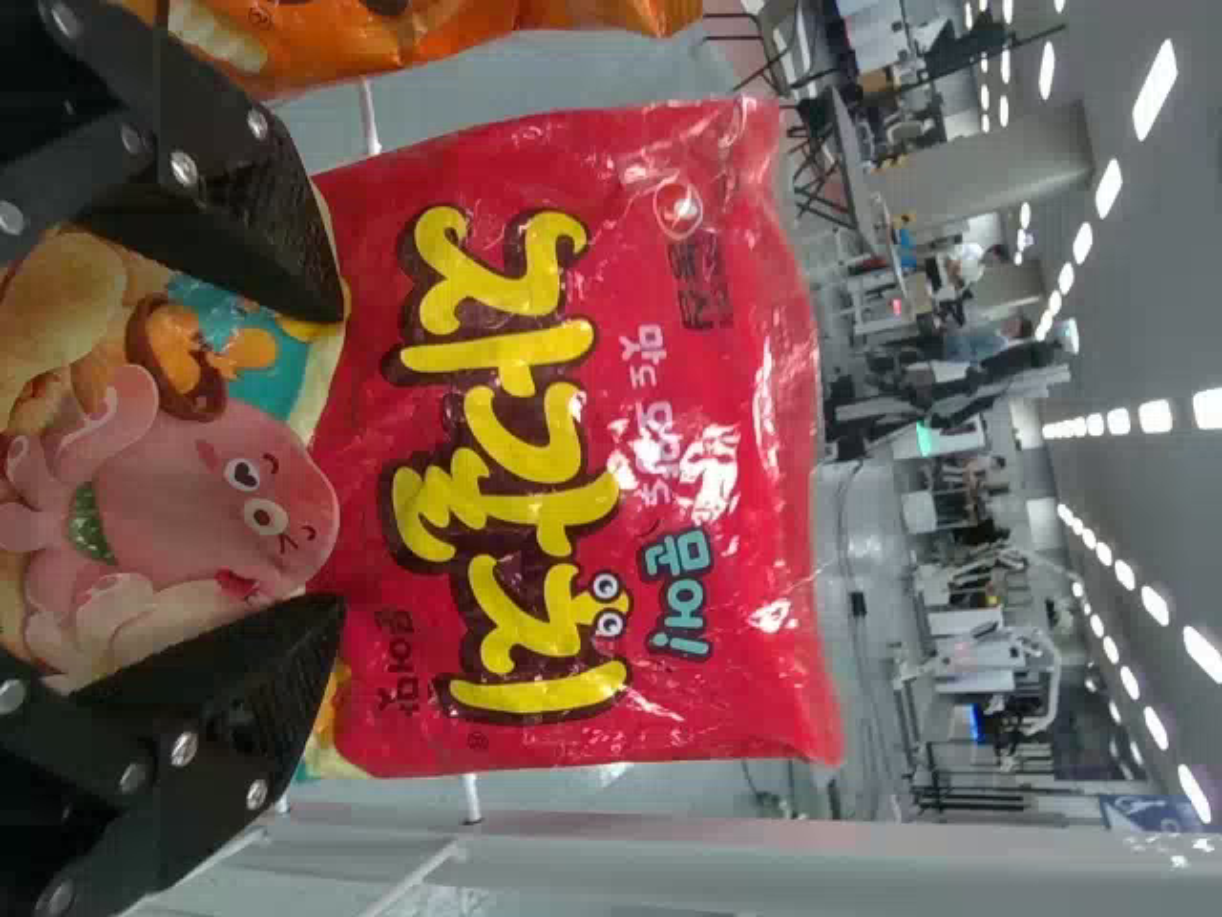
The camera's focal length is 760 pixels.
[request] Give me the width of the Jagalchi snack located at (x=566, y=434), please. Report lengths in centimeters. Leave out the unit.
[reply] 11
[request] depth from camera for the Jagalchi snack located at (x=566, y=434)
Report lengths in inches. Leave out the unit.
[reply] 6
